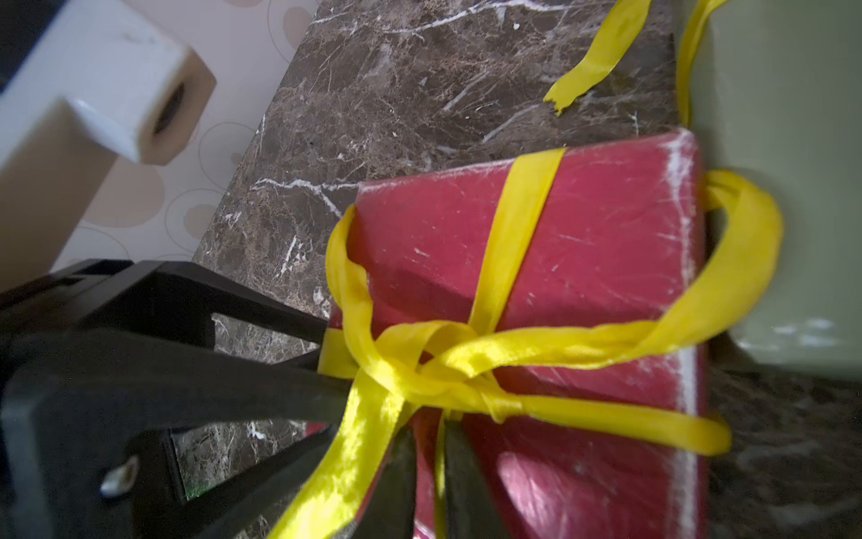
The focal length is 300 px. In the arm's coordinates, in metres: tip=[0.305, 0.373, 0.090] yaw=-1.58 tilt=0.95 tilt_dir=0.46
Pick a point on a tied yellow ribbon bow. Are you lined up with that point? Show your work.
Tied yellow ribbon bow: at (396, 386)
Spot straight below the gripper: (430, 439)
Gap right in the image ≈ 0.000 m
Gap up in the image ≈ 0.014 m
Image right, in the arm's axes = (cos(yaw), sin(yaw)) = (cos(-1.58), sin(-1.58)) = (-0.009, -1.000)
Image up, in the arm's axes = (-sin(yaw), cos(yaw)) = (1.000, -0.009)
Move = gap right × image right + gap up × image up = 0.000 × (-0.009, -1.000) + 0.014 × (1.000, -0.009) = (0.014, 0.000) m
Target = tip + move = (0.305, 0.373) + (0.014, 0.000) = (0.319, 0.373) m
Length of the move = √(0.014² + 0.000²) = 0.014 m
Lined up (within 0.02 m)? 0.014 < 0.02, so yes
